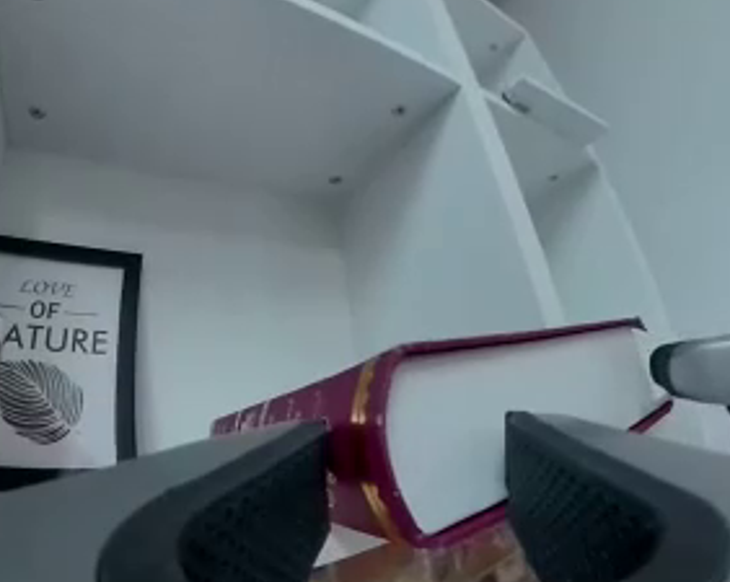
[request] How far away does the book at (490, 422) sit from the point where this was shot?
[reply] Approx. 10.3 cm
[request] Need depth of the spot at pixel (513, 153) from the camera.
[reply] Approx. 44.1 cm
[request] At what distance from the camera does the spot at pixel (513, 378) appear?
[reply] Approx. 11.0 cm
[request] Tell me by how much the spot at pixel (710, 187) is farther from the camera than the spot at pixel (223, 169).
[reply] Approx. 16.8 cm
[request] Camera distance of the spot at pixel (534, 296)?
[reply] Approx. 26.3 cm
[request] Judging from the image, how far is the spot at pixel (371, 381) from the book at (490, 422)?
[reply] Approx. 3.7 cm
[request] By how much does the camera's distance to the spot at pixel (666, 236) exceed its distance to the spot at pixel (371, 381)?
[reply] Approx. 55.5 cm
